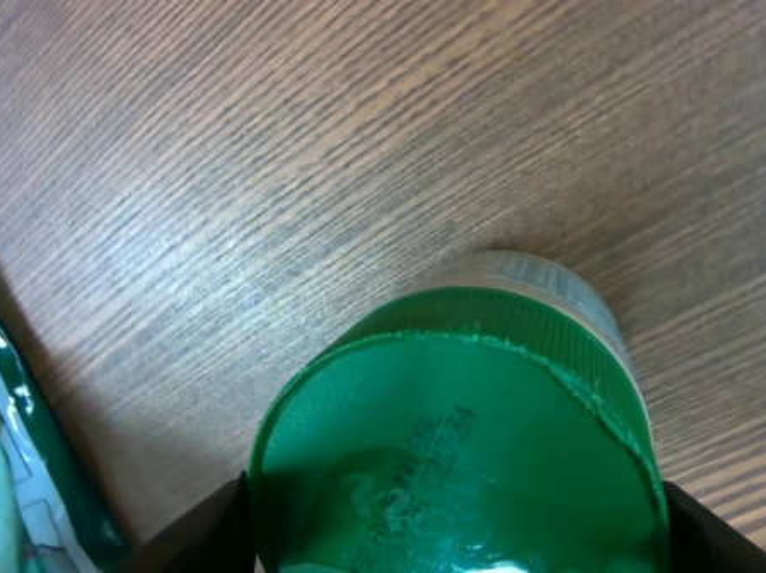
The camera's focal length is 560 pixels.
[request] I'd like to know the vertical offset, gripper frame, from my fingers' line to the green-lidded container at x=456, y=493. (Unit: cm) Use a full sentence.
[reply] Relative to where the jaws point in the wrist view, the green-lidded container is 1.2 centimeters up.
[request] If I'm looking through this camera, how far away is the green-lidded container in cm? Use a full sentence.
[reply] The green-lidded container has a depth from the camera of 8.2 centimeters.
